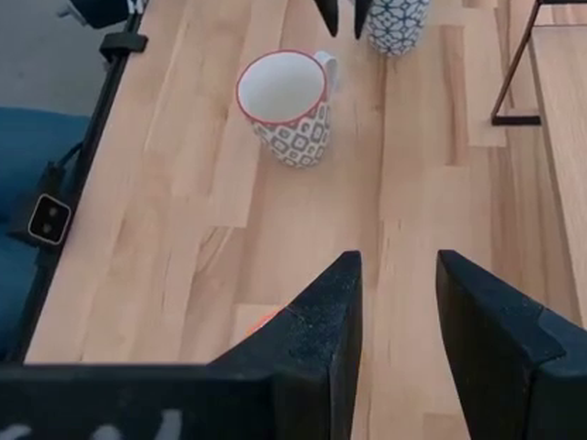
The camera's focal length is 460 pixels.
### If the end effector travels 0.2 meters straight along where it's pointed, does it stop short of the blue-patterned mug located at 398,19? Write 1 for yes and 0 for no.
1

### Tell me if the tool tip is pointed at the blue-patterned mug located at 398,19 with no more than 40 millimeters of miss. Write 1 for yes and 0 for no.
0

